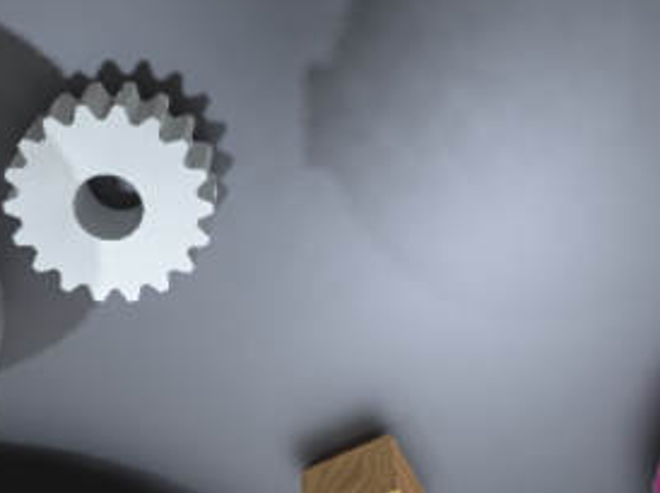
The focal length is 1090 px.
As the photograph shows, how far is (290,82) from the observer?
8.26 inches

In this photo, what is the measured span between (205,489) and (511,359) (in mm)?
75

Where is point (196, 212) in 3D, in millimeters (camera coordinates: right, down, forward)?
(-25, -6, 203)

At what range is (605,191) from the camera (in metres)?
0.221

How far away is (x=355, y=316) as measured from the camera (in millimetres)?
230

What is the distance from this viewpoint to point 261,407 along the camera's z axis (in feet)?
0.781

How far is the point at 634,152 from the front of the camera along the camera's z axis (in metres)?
0.218

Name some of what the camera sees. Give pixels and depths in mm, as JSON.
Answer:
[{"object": "gear", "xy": [95, 227], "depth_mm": 208}]

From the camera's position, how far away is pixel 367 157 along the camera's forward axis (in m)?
0.216

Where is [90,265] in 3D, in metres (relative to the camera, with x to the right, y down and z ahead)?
(-0.046, 0.004, 0.206)

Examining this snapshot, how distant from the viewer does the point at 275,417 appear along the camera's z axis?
239 mm

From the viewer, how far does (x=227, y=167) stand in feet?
0.708
